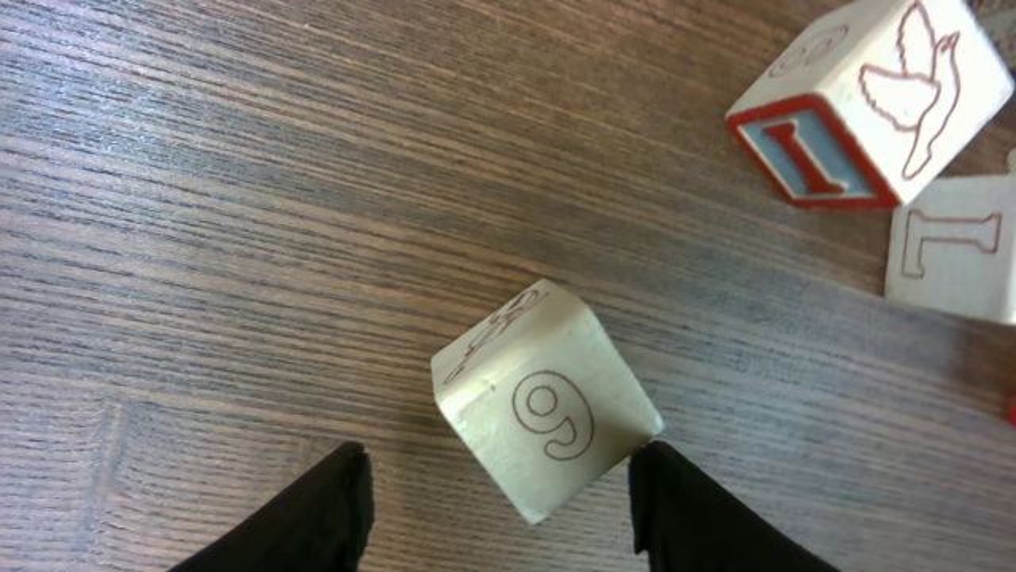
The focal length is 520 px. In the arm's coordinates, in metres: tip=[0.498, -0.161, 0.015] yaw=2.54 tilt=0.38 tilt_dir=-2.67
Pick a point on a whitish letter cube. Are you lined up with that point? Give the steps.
Whitish letter cube: pixel (548, 410)
Where the gripper would land: (505, 469)
Offset right in the image ≈ 0.006 m
Offset up in the image ≈ 0.015 m
Image right, in the arm's axes = (cos(yaw), sin(yaw)) = (cos(2.54), sin(2.54)) = (-0.824, 0.566)
Image up, in the arm's axes = (-sin(yaw), cos(yaw)) = (-0.566, -0.824)
Move = offset right × image right + offset up × image up = 0.006 × (-0.824, 0.566) + 0.015 × (-0.566, -0.824) = (-0.013, -0.009) m
Target = tip + move = (0.498, -0.161) + (-0.013, -0.009) = (0.485, -0.170) m
Length of the move = √((-0.013)² + (-0.009)²) = 0.016 m
Lined up (within 0.02 m)? 0.016 < 0.02, so yes
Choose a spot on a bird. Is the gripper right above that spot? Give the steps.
Bird: pixel (912, 96)
Where the gripper would land: (505, 469)
Offset right in the image ≈ 0.071 m
Offset up in the image ≈ 0.068 m
Image right, in the arm's axes = (cos(yaw), sin(yaw)) = (cos(2.54), sin(2.54)) = (-0.824, 0.566)
Image up, in the arm's axes = (-sin(yaw), cos(yaw)) = (-0.566, -0.824)
Move = offset right × image right + offset up × image up = 0.071 × (-0.824, 0.566) + 0.068 × (-0.566, -0.824) = (-0.097, -0.016) m
Target = tip + move = (0.498, -0.161) + (-0.097, -0.016) = (0.401, -0.177) m
Length of the move = √((-0.097)² + (-0.016)²) = 0.098 m
Lined up (within 0.02 m)? 0.098 ≥ 0.02, so no
